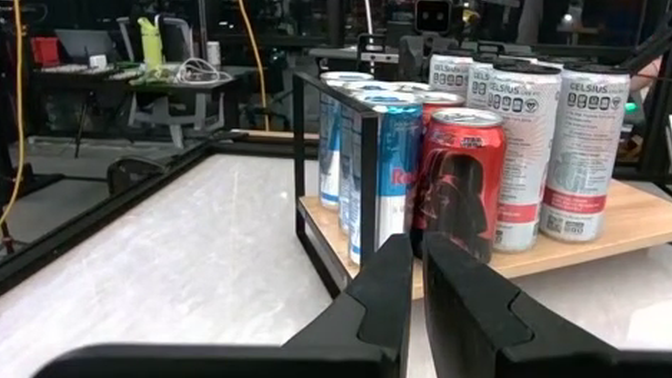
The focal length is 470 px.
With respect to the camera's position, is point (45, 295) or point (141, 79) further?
point (141, 79)

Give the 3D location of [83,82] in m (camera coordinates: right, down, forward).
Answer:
(-1.114, -0.476, 2.112)

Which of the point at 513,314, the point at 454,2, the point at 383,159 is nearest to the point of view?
the point at 513,314

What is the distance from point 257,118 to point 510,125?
256.3 centimetres

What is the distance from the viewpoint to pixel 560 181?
1.312 ft

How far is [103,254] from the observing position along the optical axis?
484mm

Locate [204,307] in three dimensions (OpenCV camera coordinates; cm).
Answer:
(-10.9, 9.9, 40.1)

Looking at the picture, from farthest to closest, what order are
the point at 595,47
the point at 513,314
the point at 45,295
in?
the point at 595,47 > the point at 45,295 > the point at 513,314

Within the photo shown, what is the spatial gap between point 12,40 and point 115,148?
158.2 centimetres

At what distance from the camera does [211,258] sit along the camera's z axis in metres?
0.48

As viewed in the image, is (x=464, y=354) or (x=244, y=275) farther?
(x=244, y=275)

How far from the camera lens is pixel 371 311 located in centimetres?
6.8

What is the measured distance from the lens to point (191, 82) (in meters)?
2.07

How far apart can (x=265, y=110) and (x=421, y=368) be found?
2.63 m

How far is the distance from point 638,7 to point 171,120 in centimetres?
321.4

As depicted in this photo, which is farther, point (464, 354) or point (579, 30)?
point (579, 30)

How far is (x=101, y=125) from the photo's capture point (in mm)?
3560

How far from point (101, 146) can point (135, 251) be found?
11.633ft

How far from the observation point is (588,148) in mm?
379

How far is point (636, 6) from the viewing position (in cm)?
300.3

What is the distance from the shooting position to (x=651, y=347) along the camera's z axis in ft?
1.14

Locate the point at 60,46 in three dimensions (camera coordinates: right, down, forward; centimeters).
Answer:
(-138.5, -72.2, 240.2)

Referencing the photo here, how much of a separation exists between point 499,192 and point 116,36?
250.4 centimetres
